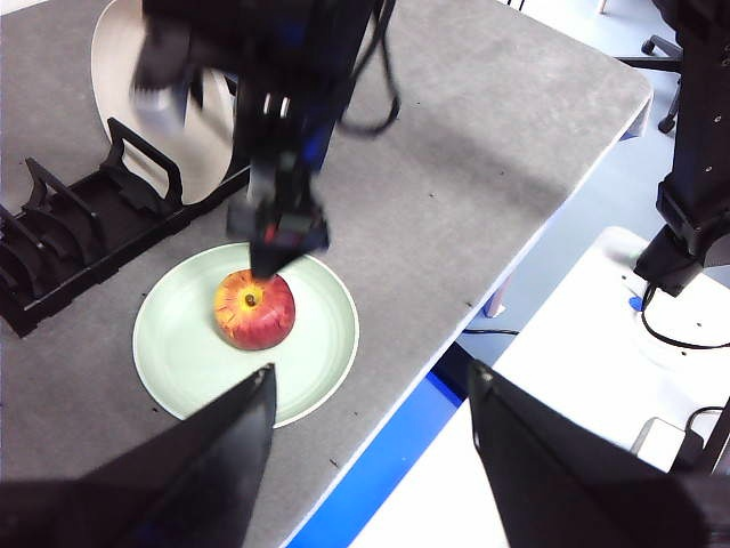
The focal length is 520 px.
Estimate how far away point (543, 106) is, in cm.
78.7
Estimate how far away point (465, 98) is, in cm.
77.3
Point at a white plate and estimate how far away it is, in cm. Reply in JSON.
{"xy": [201, 147], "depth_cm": 52.9}
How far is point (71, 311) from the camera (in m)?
0.488
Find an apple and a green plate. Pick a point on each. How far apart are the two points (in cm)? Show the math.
Apple: at (254, 308), depth ≈ 44.2 cm
Green plate: at (186, 364), depth ≈ 46.9 cm
Offset in the image plane ≈ 8.5 cm
Depth offset = 46.9 - 44.2 = 2.7 cm
Distance = √(offset in the image plane² + depth offset²) = √(8.5² + 2.7²) = 8.9 cm
